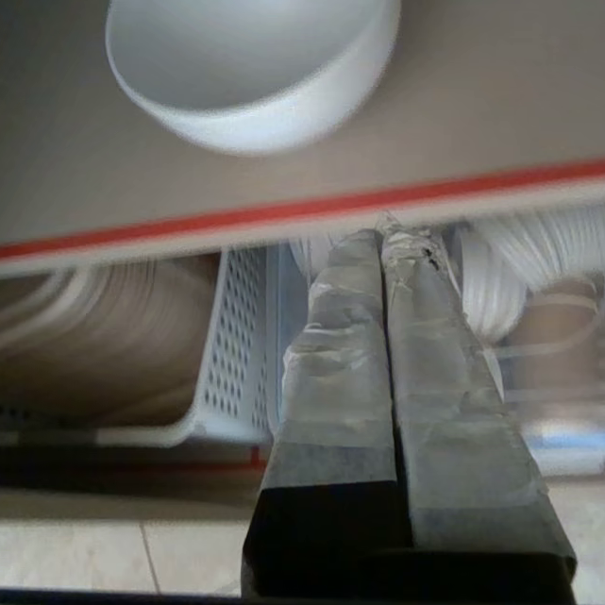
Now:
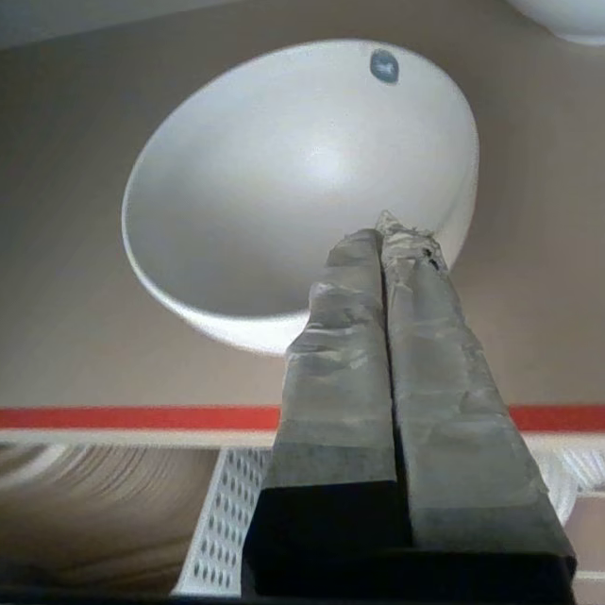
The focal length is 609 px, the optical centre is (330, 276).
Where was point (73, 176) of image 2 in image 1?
[49, 38]
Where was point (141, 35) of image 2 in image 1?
out of view
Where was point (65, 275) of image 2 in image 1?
[58, 123]
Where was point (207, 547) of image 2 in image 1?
[213, 377]
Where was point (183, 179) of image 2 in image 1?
[153, 16]
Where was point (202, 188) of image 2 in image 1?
[170, 23]
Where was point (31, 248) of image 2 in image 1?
[23, 105]
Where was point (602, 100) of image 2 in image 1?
out of view
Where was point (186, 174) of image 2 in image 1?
[155, 11]
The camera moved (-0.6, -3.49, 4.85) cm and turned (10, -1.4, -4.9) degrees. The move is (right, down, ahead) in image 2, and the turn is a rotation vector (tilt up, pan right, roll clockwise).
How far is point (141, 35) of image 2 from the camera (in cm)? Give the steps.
Same point in image 1: out of view, so can't triangulate
Estimated depth ≈ 38.6 cm
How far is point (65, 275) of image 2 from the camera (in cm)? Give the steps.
Same point in image 1: (58, 123)
Lens distortion: small
Corrected for the turn = (58, 123) rotated by (-10, 1.4, 4.9) degrees = (93, 212)
Shift in y = 212 - 275 = -63 px
Pixels from centre = 212 - 276 = -64 px
Depth = (focal length * move down - pixels from centre * move ahead) / shift = (609 * (-3.49) - (-64) * 4.85) / (-63) = (-2125.41 - (-310.4)) / (-63) = -1815.01 / (-63) = 28.8 cm
